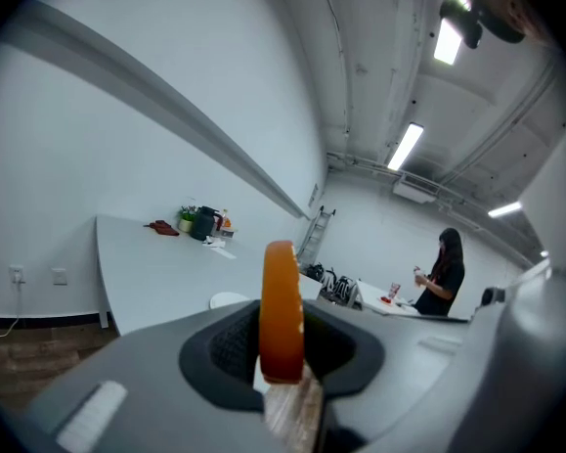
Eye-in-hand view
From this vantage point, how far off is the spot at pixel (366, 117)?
197.7 centimetres

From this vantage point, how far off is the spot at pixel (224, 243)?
90.5 centimetres

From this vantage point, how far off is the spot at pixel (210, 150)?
94.3 centimetres

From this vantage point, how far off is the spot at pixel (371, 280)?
304.3 centimetres

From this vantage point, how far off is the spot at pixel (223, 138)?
92.4 centimetres

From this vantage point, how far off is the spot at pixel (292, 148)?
171.9 centimetres

